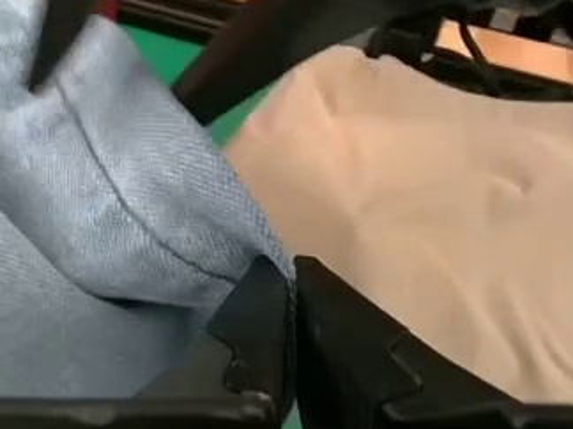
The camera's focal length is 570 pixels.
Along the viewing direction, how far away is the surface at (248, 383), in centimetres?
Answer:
~6.2 centimetres
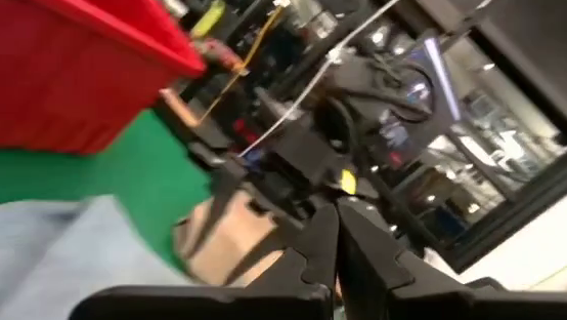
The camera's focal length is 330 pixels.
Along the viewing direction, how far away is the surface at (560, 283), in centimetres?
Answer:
~270.1 centimetres
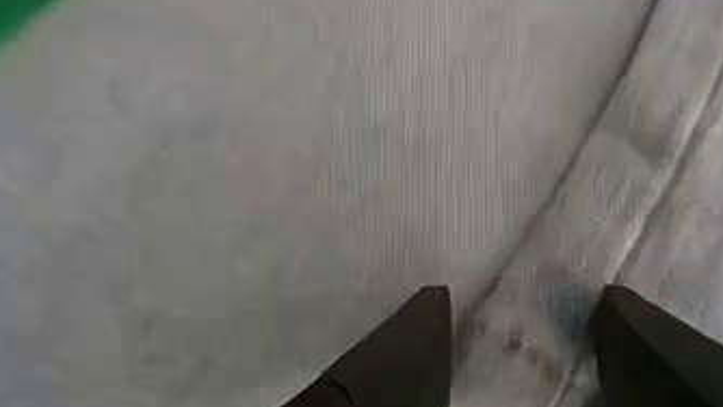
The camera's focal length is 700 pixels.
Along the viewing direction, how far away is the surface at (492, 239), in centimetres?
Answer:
~11.9 centimetres
